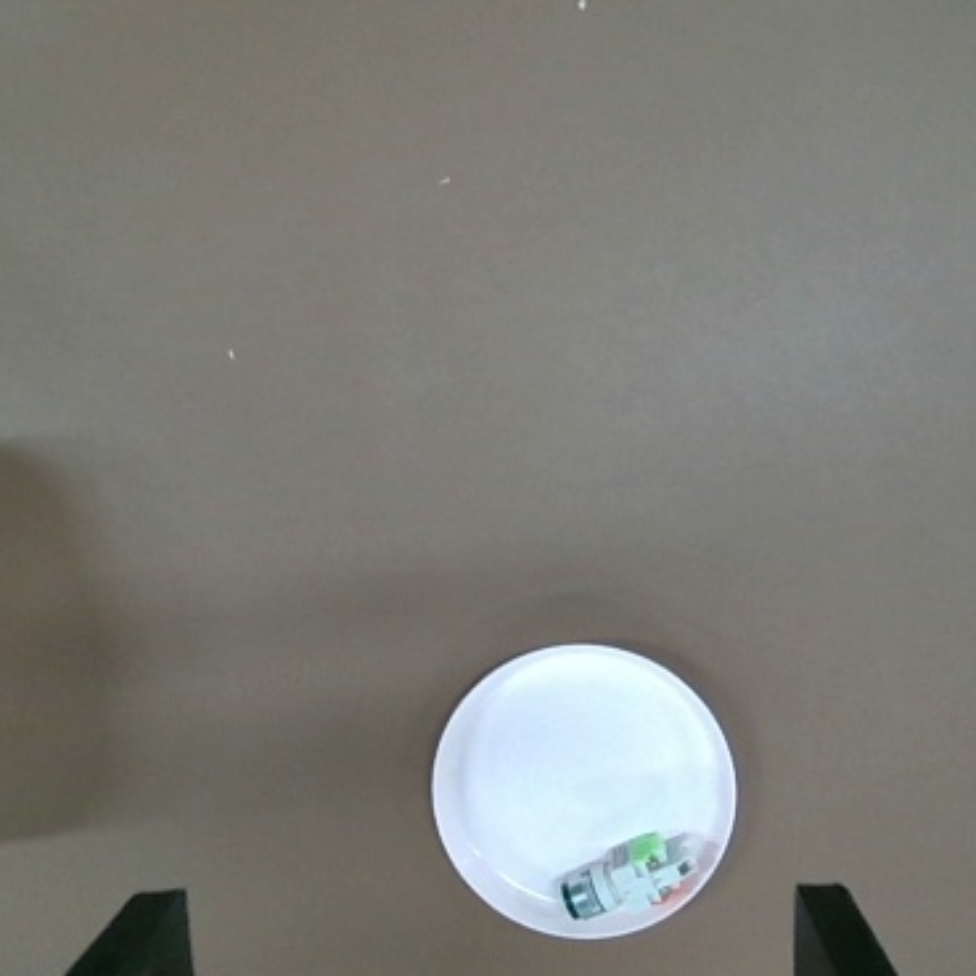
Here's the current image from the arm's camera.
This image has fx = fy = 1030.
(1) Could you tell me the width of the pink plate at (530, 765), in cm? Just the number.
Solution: 18.5
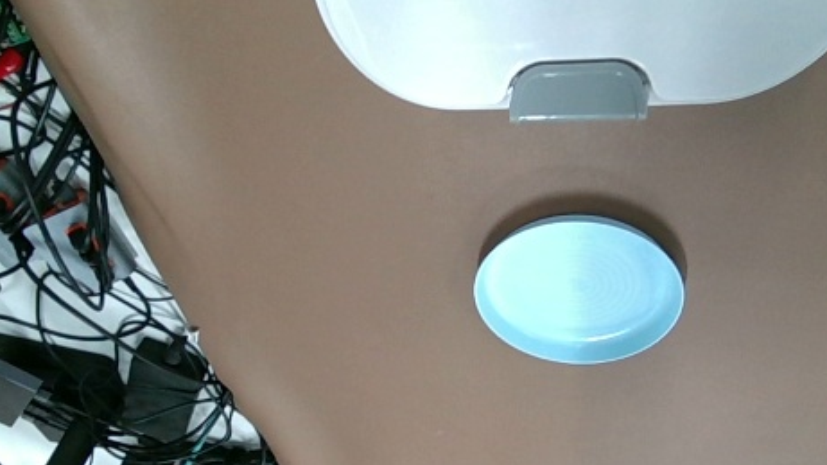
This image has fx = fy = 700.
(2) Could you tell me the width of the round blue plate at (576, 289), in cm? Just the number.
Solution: 19.0
